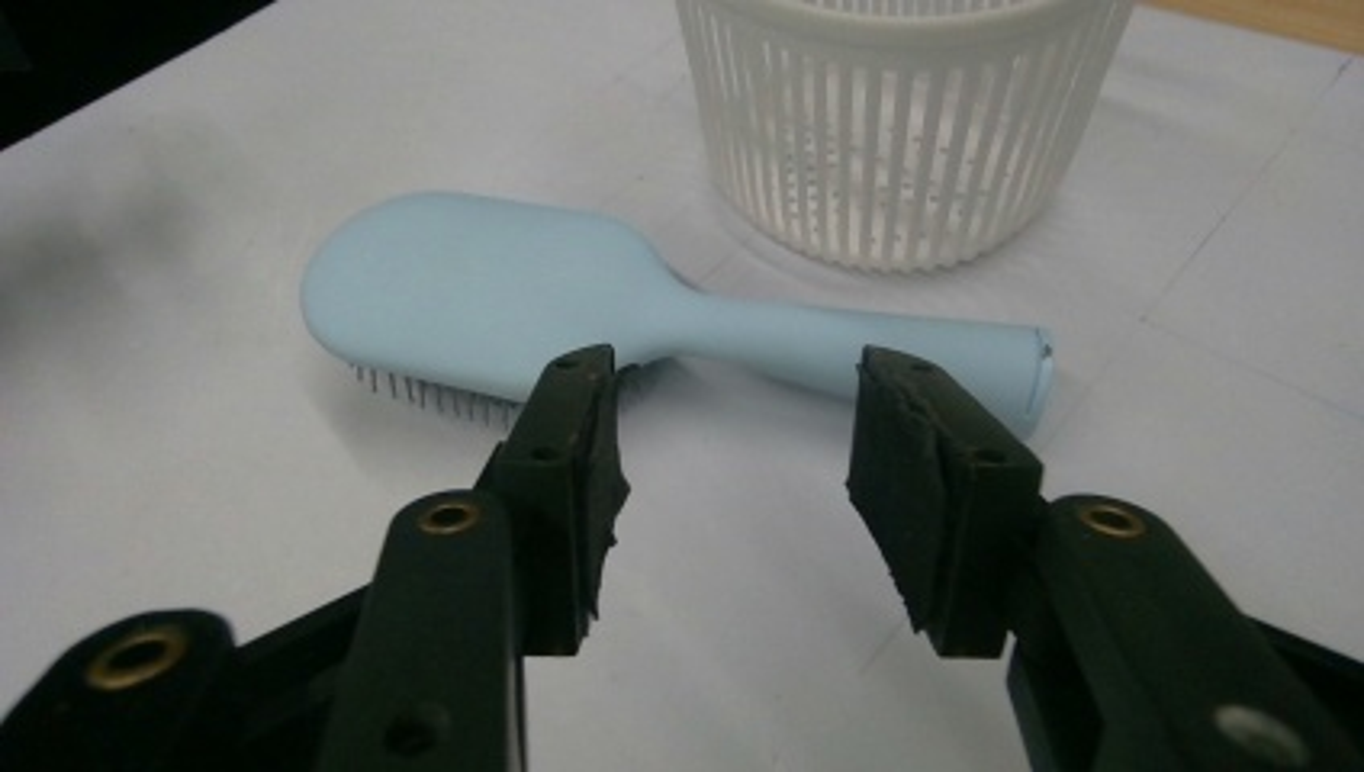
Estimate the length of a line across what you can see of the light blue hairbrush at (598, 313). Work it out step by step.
Actual size ≈ 21.6 cm
Edge pixels: (308, 269), (1046, 383)
Apparent size = √((1046 - 308)² + (383 - 269)²) = 747 px
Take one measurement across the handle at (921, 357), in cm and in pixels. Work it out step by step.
Actual size ≈ 9.3 cm
Edge pixels: (695, 307), (1047, 385)
Apparent size = √((1047 - 695)² + (385 - 307)²) = 361 px
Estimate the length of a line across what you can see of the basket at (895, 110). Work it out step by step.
Actual size ≈ 11.2 cm
Edge pixels: (706, 135), (1079, 135)
Apparent size = 1079 - 706 = 373 px
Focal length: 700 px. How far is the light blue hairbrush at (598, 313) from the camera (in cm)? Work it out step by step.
Distance = focal length × actual size / apparent size = 700 × 21.6 / 747 = 20.2 cm
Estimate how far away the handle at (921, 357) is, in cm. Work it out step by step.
Distance = focal length × actual size / apparent size = 700 × 9.3 / 361 = 18.0 cm
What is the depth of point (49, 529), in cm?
23.6
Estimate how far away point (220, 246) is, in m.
0.307
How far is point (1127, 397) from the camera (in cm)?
19.3
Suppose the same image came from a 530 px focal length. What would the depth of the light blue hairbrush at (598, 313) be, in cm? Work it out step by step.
Distance = focal length × actual size / apparent size = 530 × 21.6 / 747 = 15.3 cm
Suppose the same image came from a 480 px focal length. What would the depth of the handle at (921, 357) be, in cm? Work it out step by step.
Distance = focal length × actual size / apparent size = 480 × 9.3 / 361 = 12.4 cm
